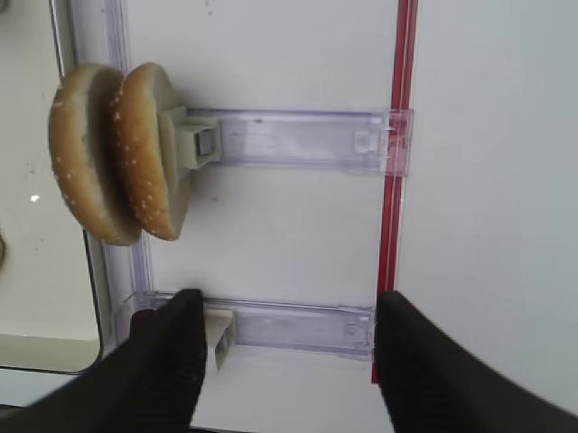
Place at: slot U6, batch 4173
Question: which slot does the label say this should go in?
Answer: It should go in slot U6.

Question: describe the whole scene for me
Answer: Two bread bun pieces stand on edge next to each other at the left, over a white surface with clear plastic rails running across it. A cream-coloured tray or panel sits along the left side. Two dark gripper fingers come in from the bottom of the view.

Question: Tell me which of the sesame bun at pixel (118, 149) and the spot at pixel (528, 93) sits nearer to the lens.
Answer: The sesame bun at pixel (118, 149) is closer to the camera.

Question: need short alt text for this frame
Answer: Bread buns beside clear plastic rails

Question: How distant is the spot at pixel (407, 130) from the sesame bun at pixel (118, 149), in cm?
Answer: Straight line: 15.3 cm.

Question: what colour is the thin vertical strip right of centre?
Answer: dark red

